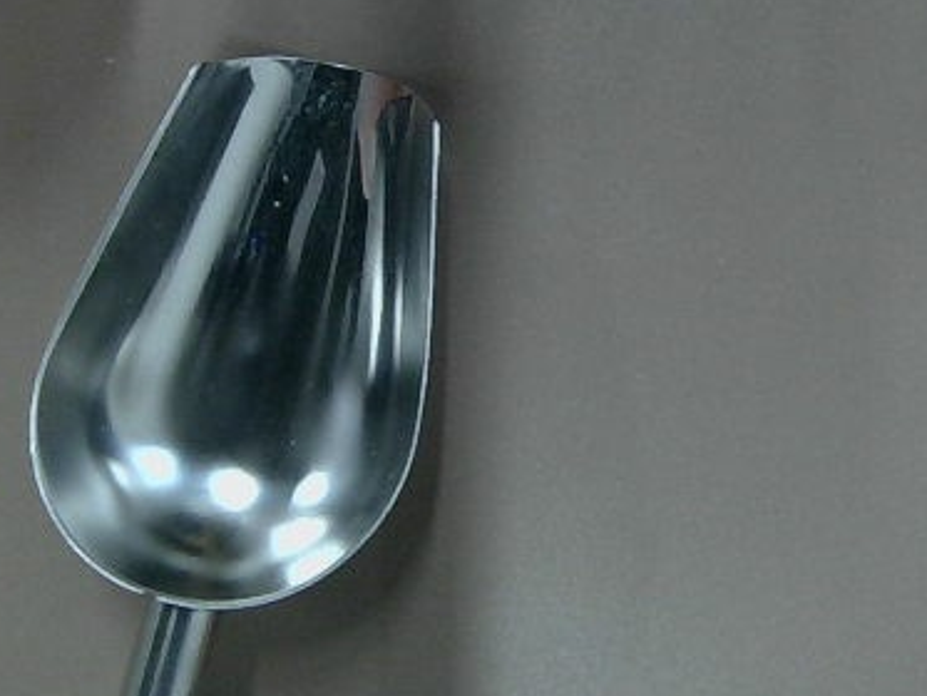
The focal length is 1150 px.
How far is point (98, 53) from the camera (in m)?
0.31
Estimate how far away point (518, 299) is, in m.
0.30
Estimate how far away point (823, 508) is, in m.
0.30
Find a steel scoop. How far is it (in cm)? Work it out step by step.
Position in the image: (247, 384)
Endpoints: (41, 369), (374, 536)
Span in the image = √((374 − 41)² + (536 − 369)²) = 373 px
Physical span ≈ 9.1 cm
Distance = focal length × physical span ÷ span in the image = 1150 × 9.1 ÷ 373 = 28.1 cm
